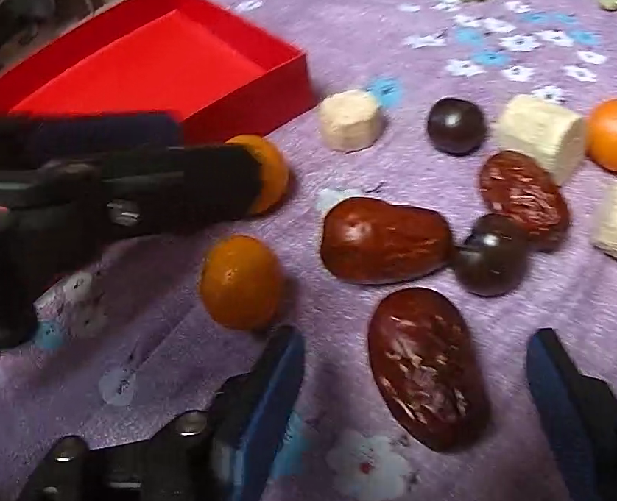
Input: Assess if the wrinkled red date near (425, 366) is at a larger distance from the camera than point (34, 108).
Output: no
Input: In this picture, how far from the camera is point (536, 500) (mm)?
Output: 106 millimetres
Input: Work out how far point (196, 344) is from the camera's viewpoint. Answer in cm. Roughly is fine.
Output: 17 centimetres
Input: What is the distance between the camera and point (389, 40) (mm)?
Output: 273 millimetres
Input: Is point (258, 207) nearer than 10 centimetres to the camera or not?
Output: no
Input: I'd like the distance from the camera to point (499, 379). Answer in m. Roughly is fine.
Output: 0.13 metres
